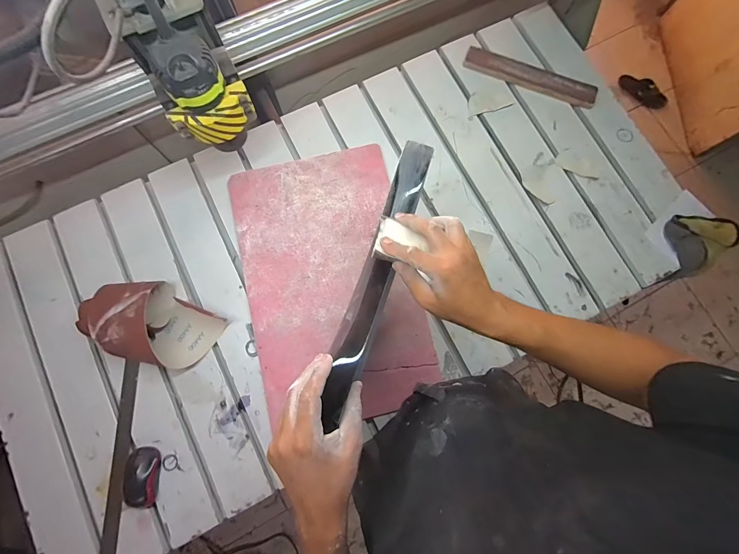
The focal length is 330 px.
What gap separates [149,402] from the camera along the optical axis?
2.021 ft

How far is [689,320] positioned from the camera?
4.702 feet

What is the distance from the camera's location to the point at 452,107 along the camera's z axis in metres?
0.735

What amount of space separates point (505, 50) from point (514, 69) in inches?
3.87

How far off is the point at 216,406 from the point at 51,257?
0.460 m

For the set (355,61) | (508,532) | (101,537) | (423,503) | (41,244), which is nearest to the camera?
(508,532)

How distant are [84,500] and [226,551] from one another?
952 millimetres

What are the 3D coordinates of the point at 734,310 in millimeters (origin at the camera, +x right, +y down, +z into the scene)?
(1598, 149, 1434)

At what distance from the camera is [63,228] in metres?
0.678

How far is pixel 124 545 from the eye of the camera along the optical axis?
57.1 centimetres

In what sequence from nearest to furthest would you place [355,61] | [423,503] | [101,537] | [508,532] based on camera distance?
[508,532] → [423,503] → [101,537] → [355,61]

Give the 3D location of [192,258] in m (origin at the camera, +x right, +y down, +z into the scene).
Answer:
(-0.367, -0.038, 0.674)

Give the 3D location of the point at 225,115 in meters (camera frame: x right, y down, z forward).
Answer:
(-0.205, -0.230, 0.462)

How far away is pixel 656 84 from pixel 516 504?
2209 mm

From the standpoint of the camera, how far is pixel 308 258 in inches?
26.11

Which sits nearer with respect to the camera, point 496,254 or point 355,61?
point 496,254

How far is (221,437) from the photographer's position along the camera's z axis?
605 millimetres

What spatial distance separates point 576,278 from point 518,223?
0.162 m

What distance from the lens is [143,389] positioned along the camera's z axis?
2.029ft

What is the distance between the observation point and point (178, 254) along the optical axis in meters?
0.673

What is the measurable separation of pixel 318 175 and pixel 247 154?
0.171 metres

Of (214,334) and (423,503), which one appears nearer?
(423,503)
